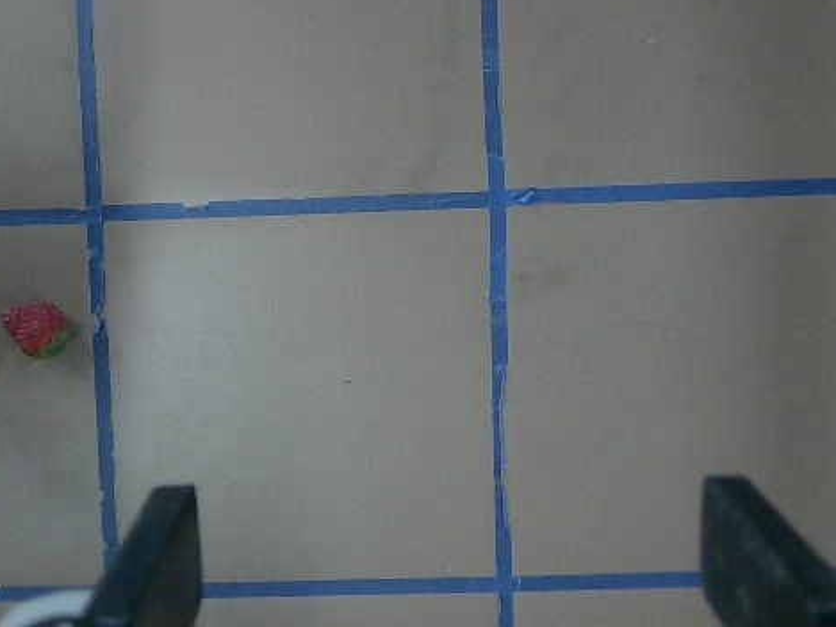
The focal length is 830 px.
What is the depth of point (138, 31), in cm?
49.4
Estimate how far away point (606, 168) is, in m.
0.49
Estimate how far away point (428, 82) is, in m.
0.49
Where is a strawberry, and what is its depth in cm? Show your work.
Position in the image: (41, 328)
Edge pixels: (21, 305), (57, 352)
Apparent size = √((57 − 21)² + (352 − 305)²) = 59 px
Actual size ≈ 3.4 cm
Distance = focal length × actual size ÷ apparent size = 830 × 3.4 ÷ 59 = 47.8 cm
